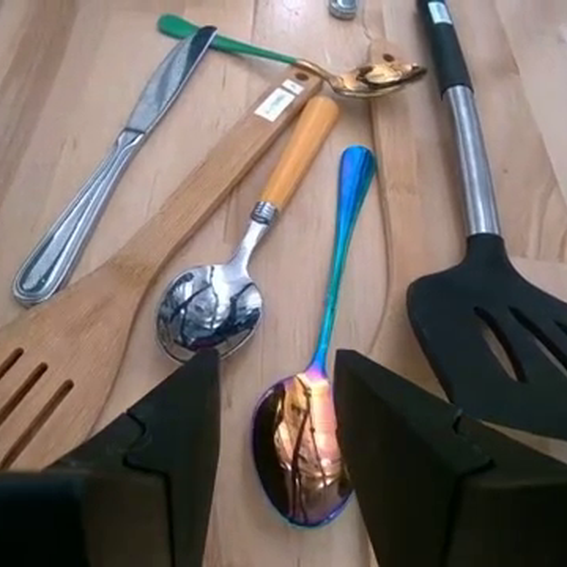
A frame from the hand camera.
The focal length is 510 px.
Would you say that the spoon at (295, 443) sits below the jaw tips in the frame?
Yes
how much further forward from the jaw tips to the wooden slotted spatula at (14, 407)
2.5 inches
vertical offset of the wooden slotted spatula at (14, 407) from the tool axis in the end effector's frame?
Down: 2.0 inches
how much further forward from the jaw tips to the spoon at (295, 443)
2.1 inches
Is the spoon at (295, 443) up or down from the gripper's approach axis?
Down
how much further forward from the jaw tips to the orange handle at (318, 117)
8.1 inches
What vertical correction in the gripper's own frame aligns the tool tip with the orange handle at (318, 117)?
Up: 1.9 inches
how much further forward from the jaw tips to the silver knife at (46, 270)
4.5 inches
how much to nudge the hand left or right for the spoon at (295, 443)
Right: 0.4 inches
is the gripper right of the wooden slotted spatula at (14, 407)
Yes
